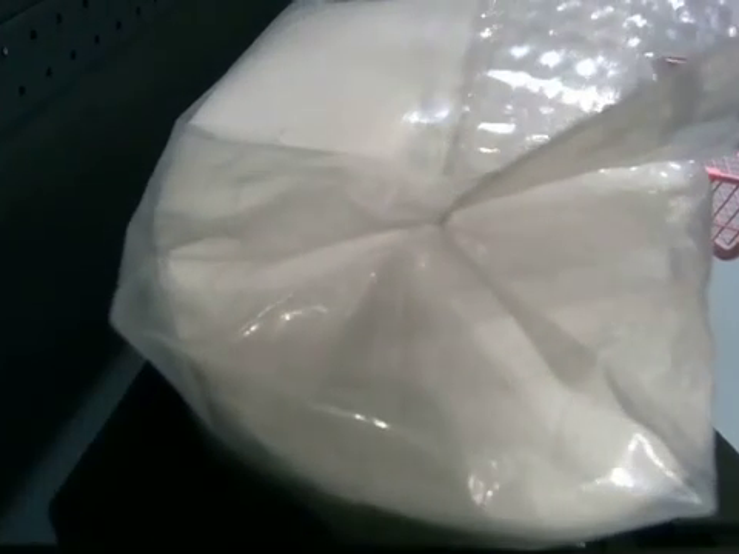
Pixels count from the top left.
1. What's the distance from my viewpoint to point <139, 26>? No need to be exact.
Roughly 15 in from the viewpoint.
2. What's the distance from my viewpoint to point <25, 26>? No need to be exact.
Roughly 12 in from the viewpoint.
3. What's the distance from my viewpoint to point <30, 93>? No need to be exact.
Roughly 12 in from the viewpoint.
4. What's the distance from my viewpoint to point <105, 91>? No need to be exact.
Roughly 13 in from the viewpoint.
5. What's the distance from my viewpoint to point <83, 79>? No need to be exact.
Roughly 13 in from the viewpoint.
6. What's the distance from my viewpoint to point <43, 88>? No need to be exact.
Roughly 13 in from the viewpoint.
